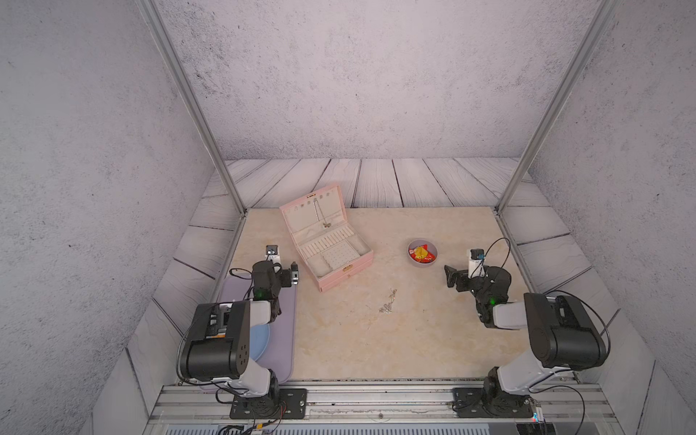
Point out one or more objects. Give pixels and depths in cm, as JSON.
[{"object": "silver butterfly necklace", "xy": [315, 201], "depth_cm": 97.8}]
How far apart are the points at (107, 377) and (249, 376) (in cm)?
33.4
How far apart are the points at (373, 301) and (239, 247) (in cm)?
58.1
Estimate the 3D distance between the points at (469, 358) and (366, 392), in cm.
32.5
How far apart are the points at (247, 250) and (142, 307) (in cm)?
43.5
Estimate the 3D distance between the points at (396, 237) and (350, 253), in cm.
24.2
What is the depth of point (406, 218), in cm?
121.0
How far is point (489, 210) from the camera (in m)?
1.24
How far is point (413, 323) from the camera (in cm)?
90.2
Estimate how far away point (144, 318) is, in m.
0.70
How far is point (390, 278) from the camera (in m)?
1.01
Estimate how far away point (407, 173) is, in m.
1.13
